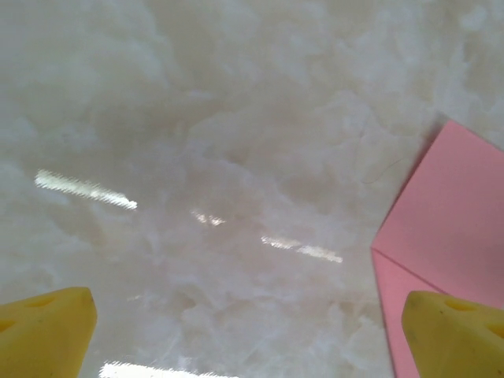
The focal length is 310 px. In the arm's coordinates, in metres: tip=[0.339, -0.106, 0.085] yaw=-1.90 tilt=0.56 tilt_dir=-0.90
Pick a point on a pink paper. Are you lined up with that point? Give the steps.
Pink paper: at (438, 243)
Going straight down, the gripper lands at: (205, 257)
Offset right in the image ~ 0.152 m
Offset up in the image ~ 0.001 m
Image right, in the arm's axes = (cos(yaw), sin(yaw)) = (cos(-1.90), sin(-1.90)) = (-0.323, -0.946)
Image up, in the arm's axes = (-sin(yaw), cos(yaw)) = (0.946, -0.323)
Move = offset right * image right + offset up * image up = 0.152 * (-0.323, -0.946) + 0.001 * (0.946, -0.323) = (-0.048, -0.144) m
New position = tip + move = (0.339, -0.106) + (-0.048, -0.144) = (0.291, -0.250) m
Length of the move = sqrt((-0.048)**2 + (-0.144)**2) = 0.152 m
Lined up (within 0.02 m)? 0.152 >= 0.02, so no
